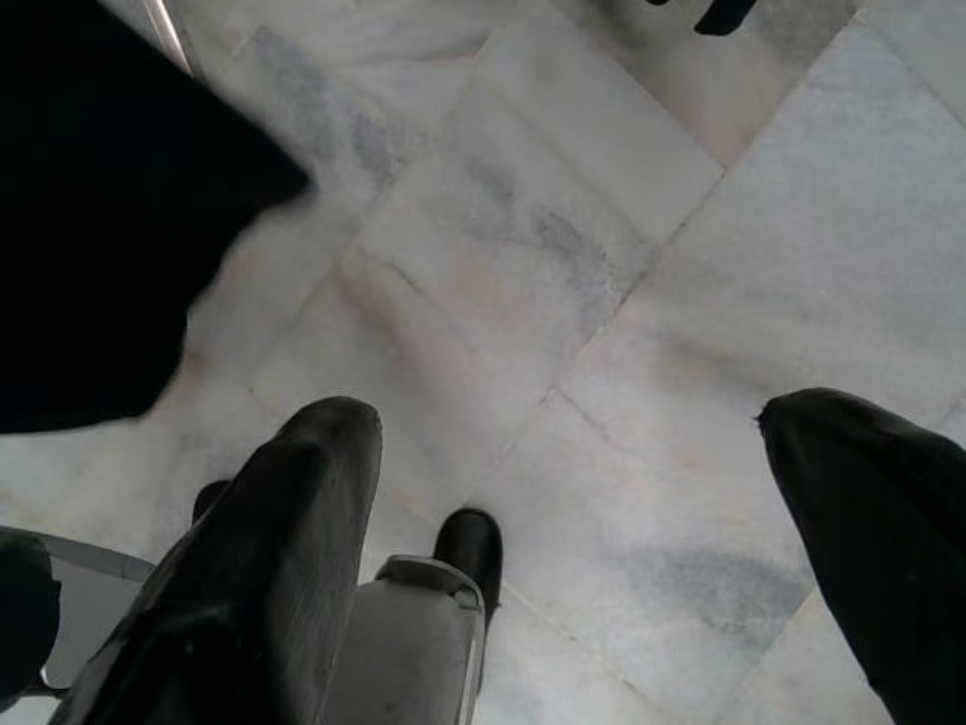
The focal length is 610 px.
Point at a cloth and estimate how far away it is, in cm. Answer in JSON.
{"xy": [873, 484], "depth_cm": 7.3}
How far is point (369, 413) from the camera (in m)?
0.100
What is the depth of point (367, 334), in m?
0.662
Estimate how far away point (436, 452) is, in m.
0.644
